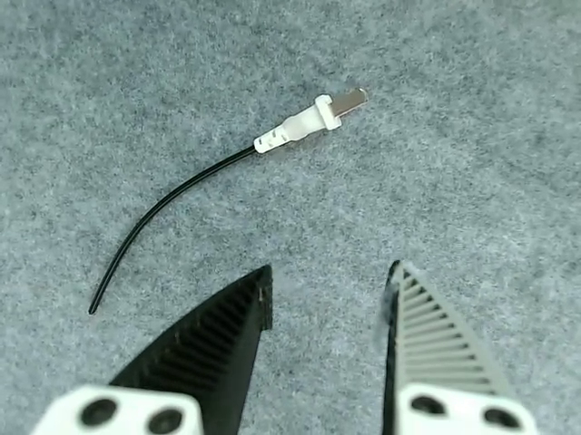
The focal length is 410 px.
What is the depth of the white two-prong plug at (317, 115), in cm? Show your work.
Physical size ≈ 4.6 cm
Edge pixels: (265, 133), (367, 98)
Apparent size = √((367 − 265)² + (133 − 98)²) = 108 px
Depth = focal length × physical size / apparent size = 410 × 4.6 / 108 = 17.5 cm
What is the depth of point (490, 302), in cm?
18.9
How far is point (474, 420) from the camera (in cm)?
7.1
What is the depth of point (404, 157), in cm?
18.2
